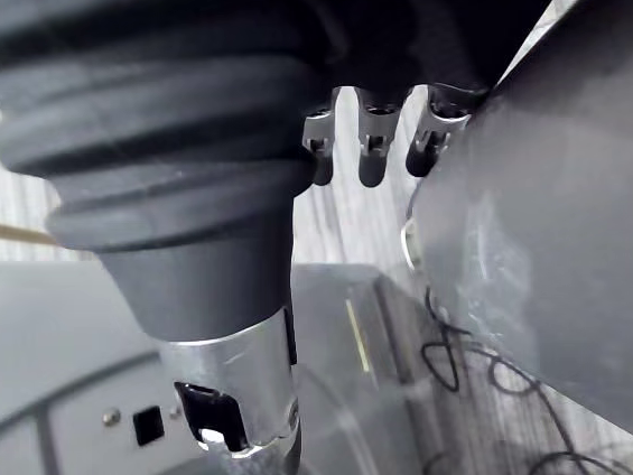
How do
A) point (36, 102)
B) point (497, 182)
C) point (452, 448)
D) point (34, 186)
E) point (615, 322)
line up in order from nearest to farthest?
1. point (36, 102)
2. point (615, 322)
3. point (497, 182)
4. point (452, 448)
5. point (34, 186)

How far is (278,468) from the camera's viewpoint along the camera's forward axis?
0.077 meters

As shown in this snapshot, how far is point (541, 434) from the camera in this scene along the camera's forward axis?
1.476 feet

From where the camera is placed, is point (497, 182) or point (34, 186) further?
point (34, 186)

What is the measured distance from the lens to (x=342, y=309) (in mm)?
418

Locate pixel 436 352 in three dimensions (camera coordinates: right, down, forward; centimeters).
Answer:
(18.4, 17.7, 51.2)

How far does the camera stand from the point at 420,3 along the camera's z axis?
6.9 cm

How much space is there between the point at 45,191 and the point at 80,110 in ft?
3.810

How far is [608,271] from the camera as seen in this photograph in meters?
0.071

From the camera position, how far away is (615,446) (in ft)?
1.362

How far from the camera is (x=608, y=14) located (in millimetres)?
63

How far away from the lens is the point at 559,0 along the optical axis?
1.529ft

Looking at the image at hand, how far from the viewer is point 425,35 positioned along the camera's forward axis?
78mm

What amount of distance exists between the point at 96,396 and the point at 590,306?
0.196 meters

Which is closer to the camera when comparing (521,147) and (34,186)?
(521,147)

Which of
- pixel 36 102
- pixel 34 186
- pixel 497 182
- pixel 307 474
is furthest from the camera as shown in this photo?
pixel 34 186

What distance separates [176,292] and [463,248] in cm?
10.0

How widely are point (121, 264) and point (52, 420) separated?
13.1 cm

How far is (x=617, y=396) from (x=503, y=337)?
0.036 meters

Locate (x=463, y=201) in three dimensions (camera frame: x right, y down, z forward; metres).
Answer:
(0.051, -0.013, 0.120)

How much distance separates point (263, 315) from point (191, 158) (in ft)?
0.104

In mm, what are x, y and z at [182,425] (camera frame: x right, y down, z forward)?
(-77, 108, 189)

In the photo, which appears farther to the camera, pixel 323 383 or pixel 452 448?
pixel 452 448
